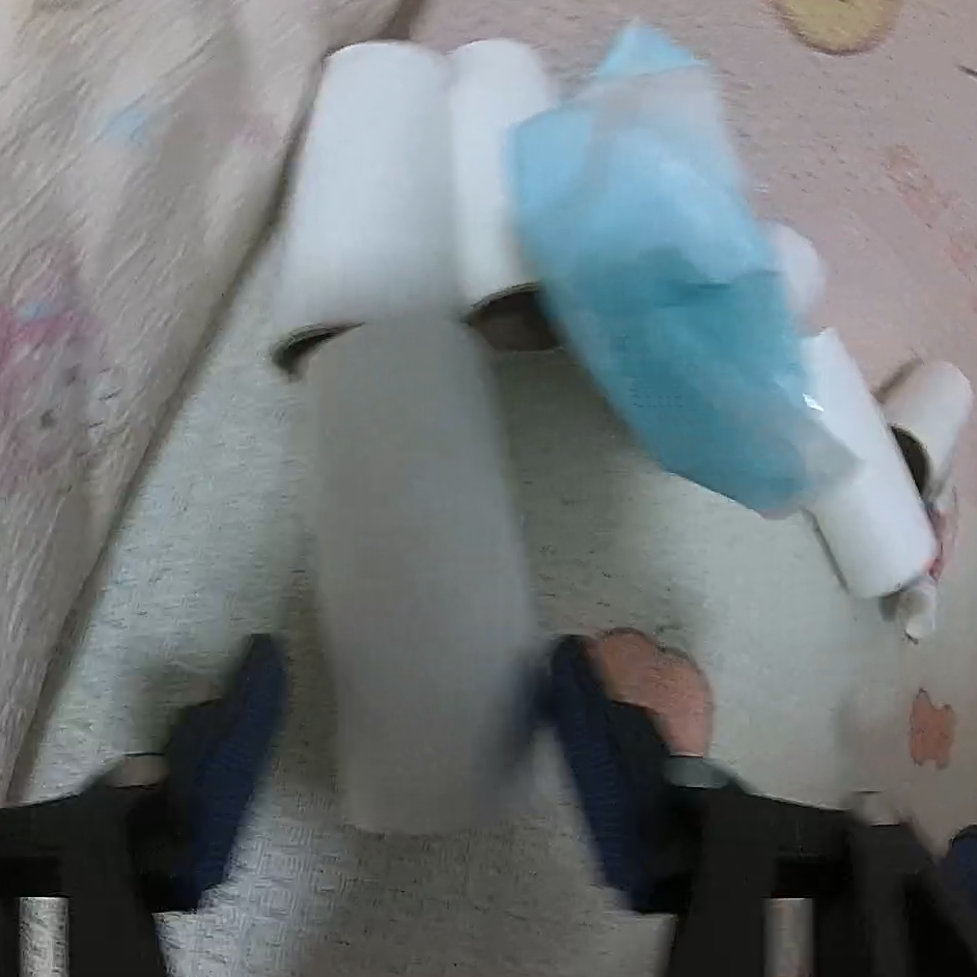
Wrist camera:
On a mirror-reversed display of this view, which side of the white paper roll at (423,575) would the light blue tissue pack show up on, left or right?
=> Left.
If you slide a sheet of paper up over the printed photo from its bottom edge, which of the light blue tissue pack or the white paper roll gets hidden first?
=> The white paper roll.
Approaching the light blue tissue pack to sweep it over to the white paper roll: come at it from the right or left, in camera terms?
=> Right.
